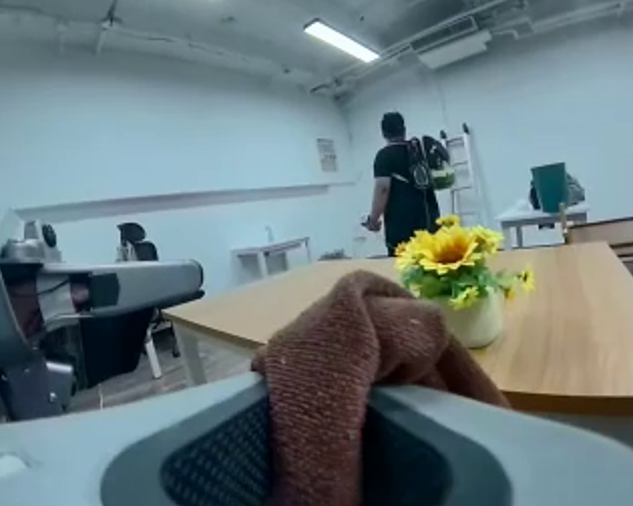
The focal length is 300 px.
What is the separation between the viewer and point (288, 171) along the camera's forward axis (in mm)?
4197

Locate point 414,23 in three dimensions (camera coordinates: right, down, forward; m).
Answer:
(1.426, -3.238, 3.474)

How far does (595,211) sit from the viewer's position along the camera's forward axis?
2.996 metres

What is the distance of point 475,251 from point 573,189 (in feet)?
6.689

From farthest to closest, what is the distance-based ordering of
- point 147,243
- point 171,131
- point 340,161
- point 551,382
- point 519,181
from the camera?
point 340,161 > point 519,181 > point 171,131 > point 147,243 > point 551,382

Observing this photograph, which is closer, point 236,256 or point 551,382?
point 551,382

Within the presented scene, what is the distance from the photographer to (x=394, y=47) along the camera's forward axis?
3.361m

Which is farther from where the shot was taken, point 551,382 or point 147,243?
point 147,243

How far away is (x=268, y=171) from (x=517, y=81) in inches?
144.38

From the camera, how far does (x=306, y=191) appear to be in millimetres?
4483

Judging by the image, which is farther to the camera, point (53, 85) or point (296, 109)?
point (296, 109)

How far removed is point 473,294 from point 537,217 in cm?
177.1

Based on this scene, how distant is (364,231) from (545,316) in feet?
16.411

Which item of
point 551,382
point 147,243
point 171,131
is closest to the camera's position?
point 551,382

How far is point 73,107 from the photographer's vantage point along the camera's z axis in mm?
2212

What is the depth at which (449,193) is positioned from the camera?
4265 millimetres

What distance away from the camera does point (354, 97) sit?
16.412ft

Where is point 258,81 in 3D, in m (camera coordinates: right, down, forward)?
(-0.822, -2.398, 3.788)

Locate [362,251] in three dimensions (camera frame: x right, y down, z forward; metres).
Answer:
(0.834, -0.012, 5.430)

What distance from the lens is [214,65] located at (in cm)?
327.7

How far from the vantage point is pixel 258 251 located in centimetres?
336.4

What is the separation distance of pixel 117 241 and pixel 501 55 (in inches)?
208.30

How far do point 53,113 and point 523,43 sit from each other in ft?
18.348
